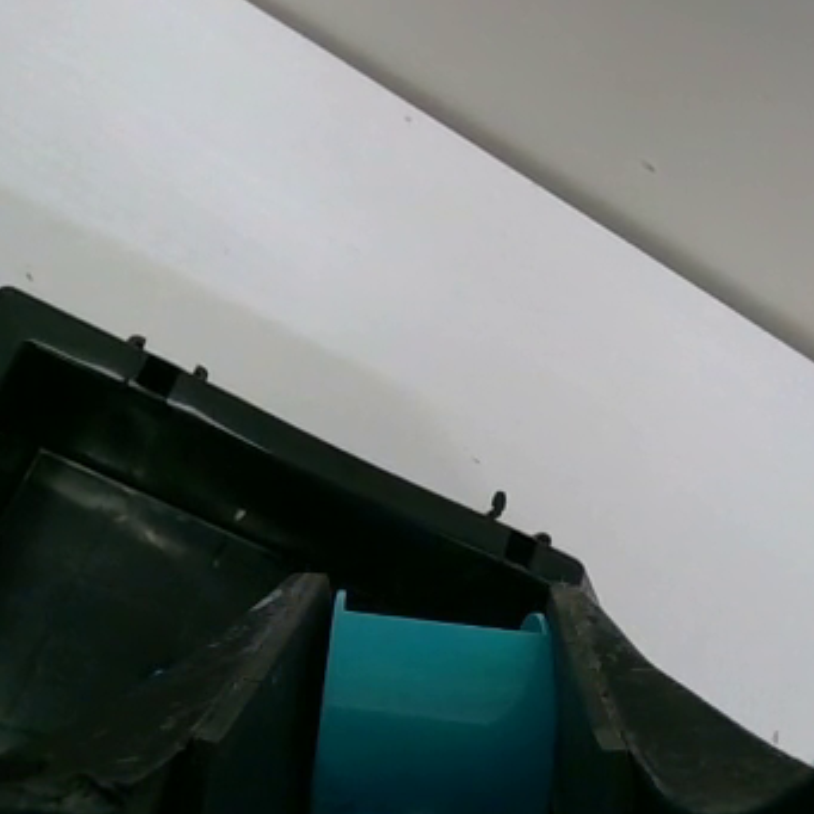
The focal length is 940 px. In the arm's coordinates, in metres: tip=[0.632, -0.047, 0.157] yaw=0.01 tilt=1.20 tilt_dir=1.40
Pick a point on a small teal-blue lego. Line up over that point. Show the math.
Small teal-blue lego: pixel (433, 765)
Spot straight below the gripper: (258, 673)
Error right in the image ≈ -0.008 m, after correcting for the viewing angle (in raw pixels, the point is right of the landing spot)
Error up in the image ≈ -0.025 m
Image right, in the arm's axes = (cos(yaw), sin(yaw)) = (cos(0.01), sin(0.01)) = (1.000, 0.010)
Image up, in the arm's axes = (-sin(yaw), cos(yaw)) = (-0.010, 1.000)
Move = error right × image right + error up × image up = -0.008 × (1.000, 0.010) + (-0.025) × (-0.010, 1.000) = (-0.008, -0.025) m
Goal = tip + move = (0.632, -0.047) + (-0.008, -0.025) = (0.624, -0.072) m
Length of the move = √((-0.008)² + (-0.025)²) = 0.026 m
Lined up before moving (within 0.02 m)? 0.026 ≥ 0.02, so no
